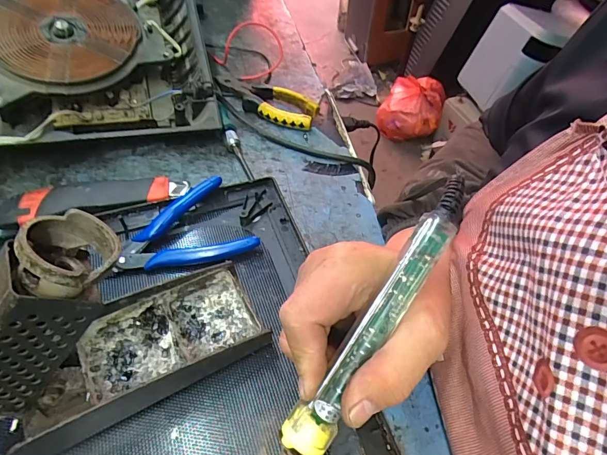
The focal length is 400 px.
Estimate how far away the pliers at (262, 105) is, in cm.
47.4
